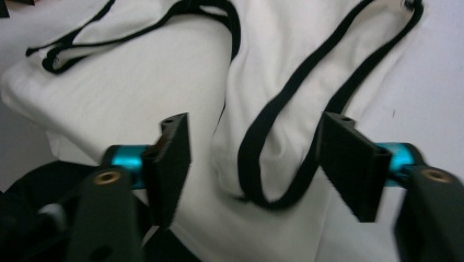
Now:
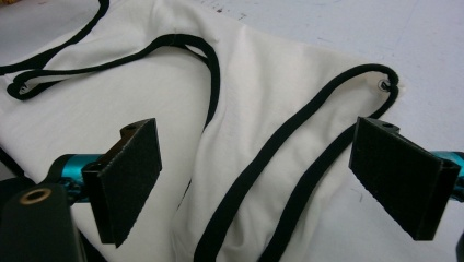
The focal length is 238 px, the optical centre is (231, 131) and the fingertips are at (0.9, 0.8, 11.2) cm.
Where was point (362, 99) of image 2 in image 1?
[385, 22]
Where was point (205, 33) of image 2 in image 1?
out of view
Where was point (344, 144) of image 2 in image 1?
[369, 67]
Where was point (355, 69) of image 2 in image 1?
out of view
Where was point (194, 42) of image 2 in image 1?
[209, 1]
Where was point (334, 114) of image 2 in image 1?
[357, 42]
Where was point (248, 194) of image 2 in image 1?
[279, 117]
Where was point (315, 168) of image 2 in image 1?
[342, 92]
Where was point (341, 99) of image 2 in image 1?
[363, 27]
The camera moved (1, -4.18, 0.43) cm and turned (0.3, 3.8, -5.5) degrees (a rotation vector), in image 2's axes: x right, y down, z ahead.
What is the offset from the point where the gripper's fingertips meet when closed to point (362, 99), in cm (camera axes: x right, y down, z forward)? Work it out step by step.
Same point in image 1: (385, 22)
Lens distortion: small
With the camera's turn undone = (385, 22) rotated by (-0.3, -3.8, 5.5) degrees = (372, 42)
Shift in y = 42 - 99 = -57 px
Pixels from centre = 42 - 131 = -89 px
Depth = (focal length · move down - pixels from centre · move ahead) / shift = (238 · (-4.18) - (-89) · 0.43) / (-57) = (-994.84 - (-38.27)) / (-57) = -956.57 / (-57) = 16.8 cm
Right of the camera ≈ 9.4 cm
Down from the camera ≈ -2.3 cm
Offset = (right, down, depth) - fingertips = (9.4, -2.3, 16.8) - (0.9, 0.8, 11.2) = (8.5, -3.1, 5.6) cm
Between the fingers? no
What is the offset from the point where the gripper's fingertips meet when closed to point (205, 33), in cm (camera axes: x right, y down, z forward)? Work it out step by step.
Same point in image 1: out of view, so can't triangulate
Depth ≈ 20.0 cm
Right of the camera = (x - centre x) · depth / focal length = (205 - 231) · 20.0 / 238 = -2.2 cm
Down from the camera = (y - centre y) · depth / focal length = (33 - 131) · 20.0 / 238 = -8.2 cm
Offset = (right, down, depth) - fingertips = (-2.2, -8.2, 20.0) - (0.9, 0.8, 11.2) = (-3.1, -9.0, 8.8) cm
Between the fingers? no
